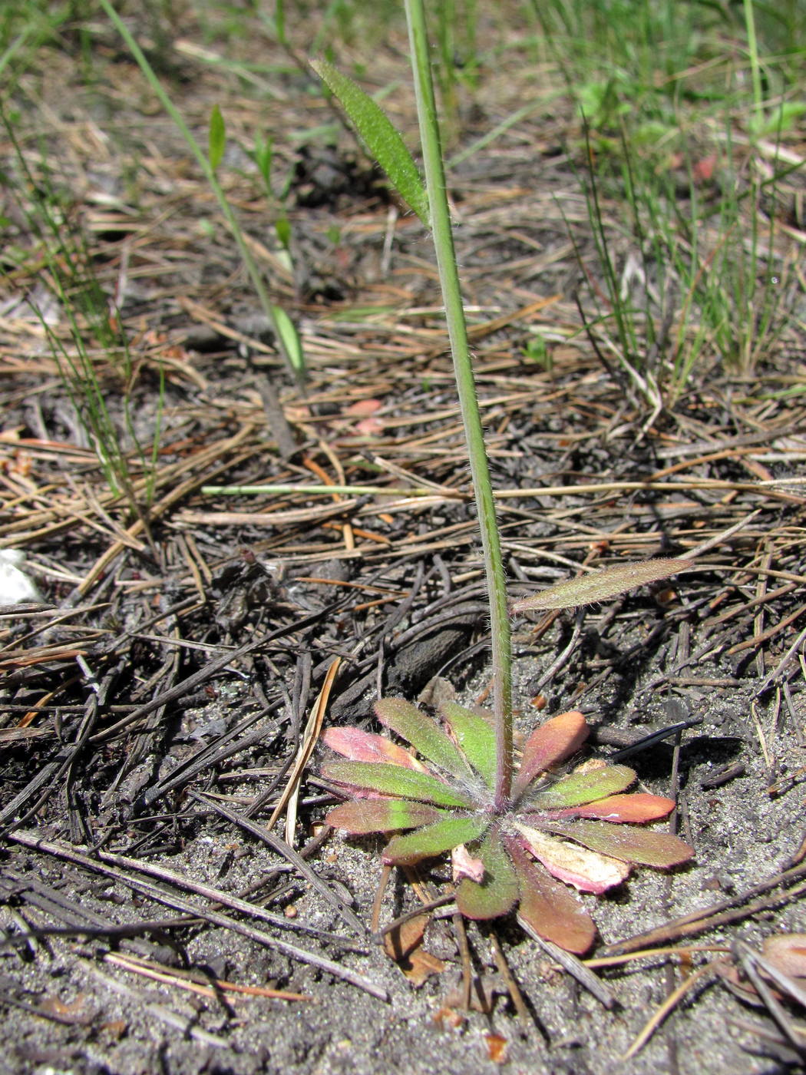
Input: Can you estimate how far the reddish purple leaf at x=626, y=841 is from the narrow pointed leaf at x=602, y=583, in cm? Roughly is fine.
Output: Approximately 3 centimeters.
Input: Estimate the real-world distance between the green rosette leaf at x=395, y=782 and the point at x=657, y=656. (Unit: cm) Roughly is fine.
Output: Approximately 5 centimeters.
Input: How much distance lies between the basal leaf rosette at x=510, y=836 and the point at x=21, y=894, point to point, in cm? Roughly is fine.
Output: Approximately 6 centimeters.
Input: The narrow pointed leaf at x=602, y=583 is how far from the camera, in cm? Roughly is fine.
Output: Approximately 13 centimeters.
